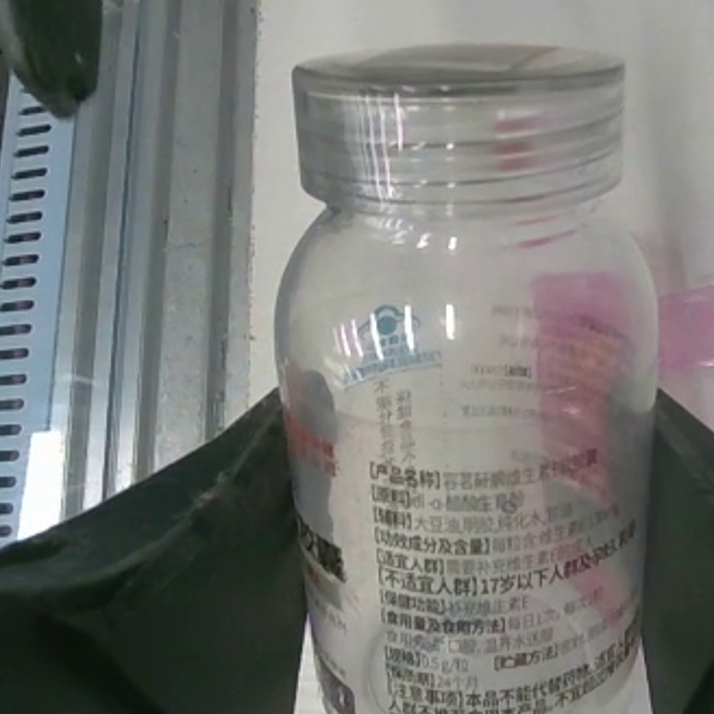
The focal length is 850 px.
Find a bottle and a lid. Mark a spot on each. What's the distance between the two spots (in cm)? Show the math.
Bottle: pixel (469, 316), depth ≈ 9.3 cm
Lid: pixel (449, 127), depth ≈ 8.9 cm
Difference across the image ≈ 2.0 cm
Depth difference = 9.3 - 8.9 = 0.4 cm
Straight-line distance = √(difference across the image² + depth difference²) = √(2.0² + 0.4²) = 2.0 cm
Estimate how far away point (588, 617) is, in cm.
10.9
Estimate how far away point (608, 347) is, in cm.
9.9
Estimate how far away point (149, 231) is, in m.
0.38
